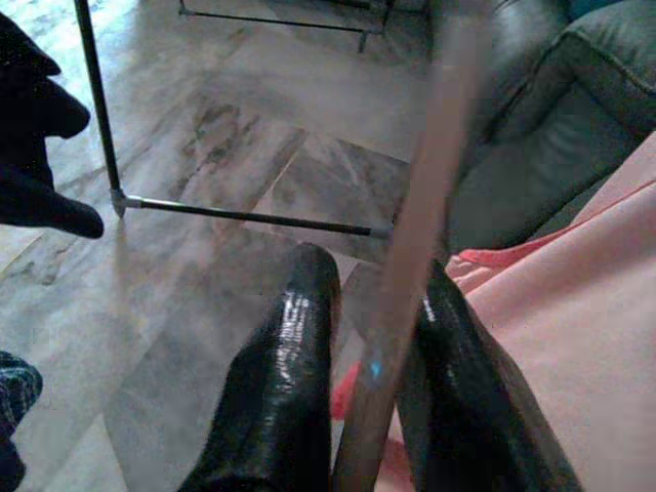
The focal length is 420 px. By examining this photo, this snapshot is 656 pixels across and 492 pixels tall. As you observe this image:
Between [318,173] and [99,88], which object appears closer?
[99,88]

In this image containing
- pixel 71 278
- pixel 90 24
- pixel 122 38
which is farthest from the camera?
pixel 122 38

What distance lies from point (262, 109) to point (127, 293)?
0.515 m

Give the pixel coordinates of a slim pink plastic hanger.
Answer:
(410,236)

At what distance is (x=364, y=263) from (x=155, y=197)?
0.449m

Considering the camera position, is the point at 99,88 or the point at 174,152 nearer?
the point at 99,88

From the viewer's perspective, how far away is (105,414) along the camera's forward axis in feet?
2.207

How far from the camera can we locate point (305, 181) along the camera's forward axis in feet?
3.036

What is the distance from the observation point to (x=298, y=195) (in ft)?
2.974

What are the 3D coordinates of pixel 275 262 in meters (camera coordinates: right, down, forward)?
(-0.104, 0.039, 0.827)

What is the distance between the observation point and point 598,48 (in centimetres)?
48.6

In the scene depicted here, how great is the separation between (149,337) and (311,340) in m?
0.755

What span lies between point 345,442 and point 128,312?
2.556 ft

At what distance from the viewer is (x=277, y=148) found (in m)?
0.949

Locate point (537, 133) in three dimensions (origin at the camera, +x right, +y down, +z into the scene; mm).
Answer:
(302, -158, 595)

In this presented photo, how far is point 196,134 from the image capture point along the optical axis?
92.8 centimetres

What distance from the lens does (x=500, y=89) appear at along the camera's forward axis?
63.9 cm

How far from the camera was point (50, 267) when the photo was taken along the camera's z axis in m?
0.763
